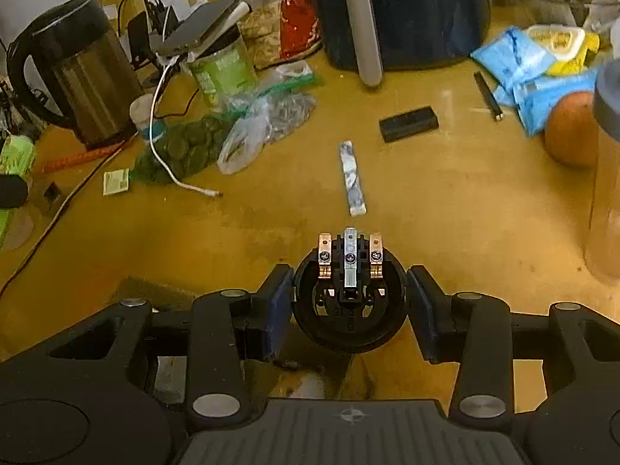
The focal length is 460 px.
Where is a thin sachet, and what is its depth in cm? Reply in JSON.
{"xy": [353, 179], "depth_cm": 49.4}
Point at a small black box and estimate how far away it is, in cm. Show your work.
Location: (408, 125)
Opposite edges: (380, 132), (436, 116)
Apparent size = sqrt((436 - 380)^2 + (132 - 116)^2) = 58 px
Physical size ≈ 7.1 cm
Depth = focal length * physical size / apparent size = 460 * 7.1 / 58 = 56.3 cm
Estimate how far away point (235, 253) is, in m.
0.465
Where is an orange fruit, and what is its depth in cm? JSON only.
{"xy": [571, 131], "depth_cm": 41.1}
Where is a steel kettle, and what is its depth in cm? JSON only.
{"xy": [77, 73], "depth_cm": 66.0}
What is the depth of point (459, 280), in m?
0.376
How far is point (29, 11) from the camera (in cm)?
143.4
